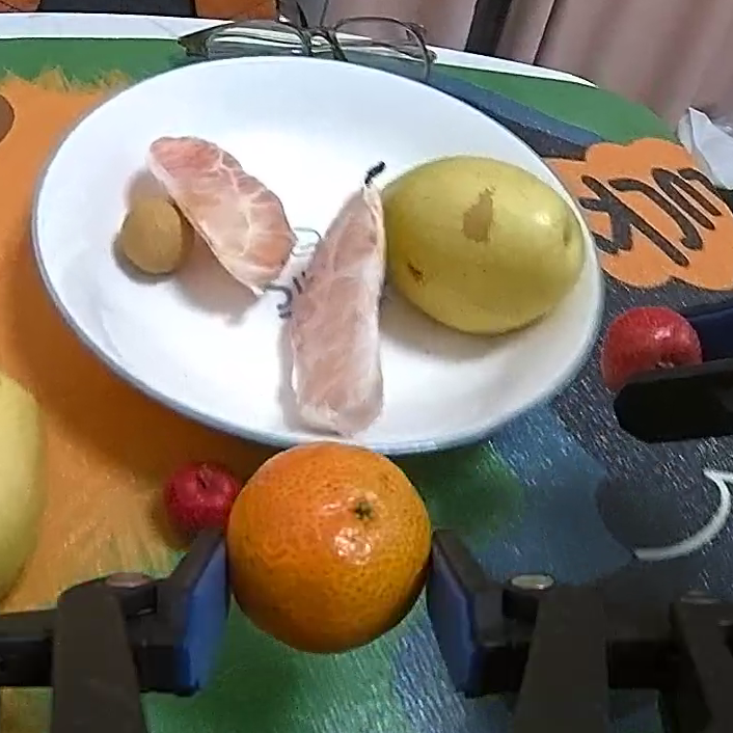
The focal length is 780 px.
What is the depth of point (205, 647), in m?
0.116
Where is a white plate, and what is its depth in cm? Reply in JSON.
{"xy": [301, 124], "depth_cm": 32.9}
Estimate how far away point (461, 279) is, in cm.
25.2
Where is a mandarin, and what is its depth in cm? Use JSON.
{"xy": [330, 526], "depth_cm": 13.7}
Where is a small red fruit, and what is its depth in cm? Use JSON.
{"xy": [648, 334], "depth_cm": 17.9}
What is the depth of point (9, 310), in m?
0.267
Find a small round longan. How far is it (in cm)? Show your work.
Location: (152, 236)
Opposite edges: (139, 269), (171, 204)
Size in pixels = √((171 - 139)² + (269 - 204)²) = 72 px
Physical size ≈ 2.6 cm
Distance from the camera = focal length × physical size / size in pixels = 780 × 2.6 / 72 = 28.2 cm
